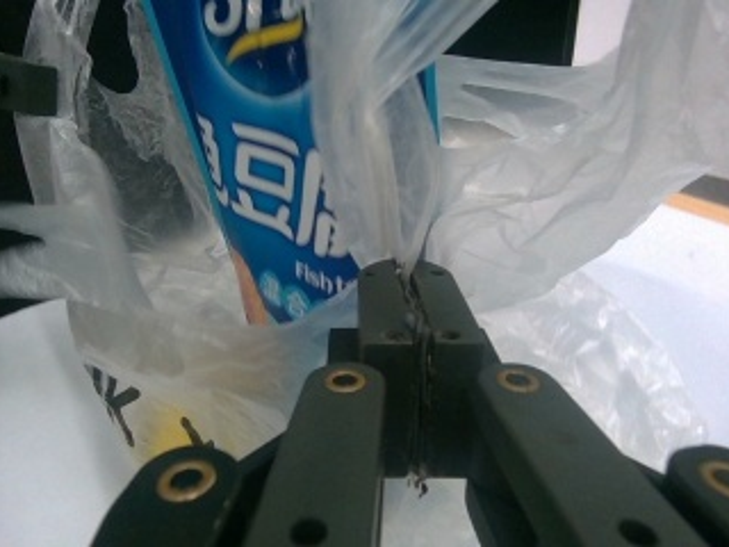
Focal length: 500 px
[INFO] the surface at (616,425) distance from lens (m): 0.245
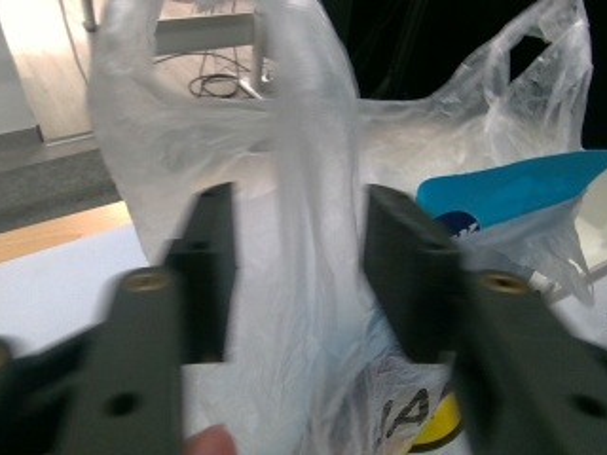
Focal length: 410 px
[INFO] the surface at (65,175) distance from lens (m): 1.429
